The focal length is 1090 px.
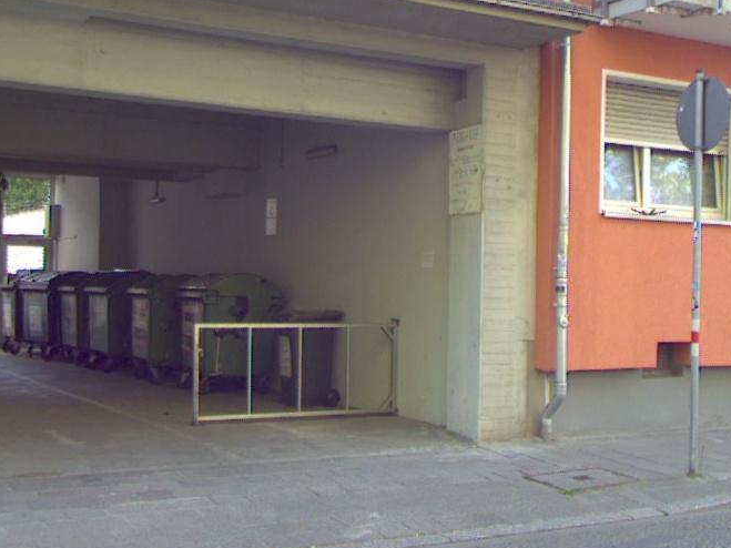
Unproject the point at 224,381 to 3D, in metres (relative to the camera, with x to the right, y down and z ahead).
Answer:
(-1.82, 1.32, 14.04)

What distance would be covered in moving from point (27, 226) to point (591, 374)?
14025 mm

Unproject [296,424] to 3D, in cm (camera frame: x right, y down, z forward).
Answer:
(-65, 135, 1020)

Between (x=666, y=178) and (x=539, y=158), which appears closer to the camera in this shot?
(x=539, y=158)

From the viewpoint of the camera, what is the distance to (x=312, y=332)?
12273mm

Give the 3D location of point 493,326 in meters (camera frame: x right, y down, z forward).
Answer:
(1.18, 0.47, 10.14)

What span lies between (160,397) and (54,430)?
2.70m

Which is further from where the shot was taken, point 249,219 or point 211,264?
point 211,264

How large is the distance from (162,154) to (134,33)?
513cm

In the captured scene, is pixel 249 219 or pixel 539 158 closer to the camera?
pixel 539 158

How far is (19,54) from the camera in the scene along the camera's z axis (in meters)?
8.45

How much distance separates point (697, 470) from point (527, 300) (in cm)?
230

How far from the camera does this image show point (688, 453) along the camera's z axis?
9.12 m

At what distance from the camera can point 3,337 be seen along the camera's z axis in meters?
19.9

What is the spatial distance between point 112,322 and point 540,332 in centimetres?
789

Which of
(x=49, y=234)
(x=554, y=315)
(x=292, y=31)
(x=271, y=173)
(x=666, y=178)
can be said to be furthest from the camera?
(x=49, y=234)

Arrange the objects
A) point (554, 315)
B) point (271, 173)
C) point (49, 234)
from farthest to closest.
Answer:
point (49, 234)
point (271, 173)
point (554, 315)

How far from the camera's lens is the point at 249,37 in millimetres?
9437

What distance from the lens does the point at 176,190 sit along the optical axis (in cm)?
1705

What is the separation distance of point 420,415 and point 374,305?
1.50 metres

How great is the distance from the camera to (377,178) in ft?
39.1

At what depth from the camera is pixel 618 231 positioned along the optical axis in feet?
35.2

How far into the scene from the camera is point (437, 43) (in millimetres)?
9810
